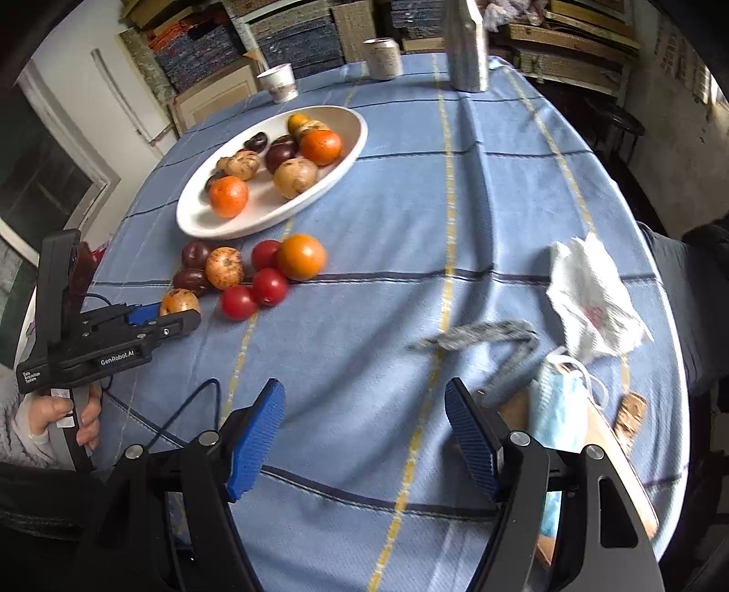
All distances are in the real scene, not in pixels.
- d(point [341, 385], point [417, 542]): 11.8 centimetres
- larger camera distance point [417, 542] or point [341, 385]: point [341, 385]
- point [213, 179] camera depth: 30.2 centimetres
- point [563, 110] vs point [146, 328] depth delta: 74.2 centimetres
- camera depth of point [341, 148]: 28.4 centimetres
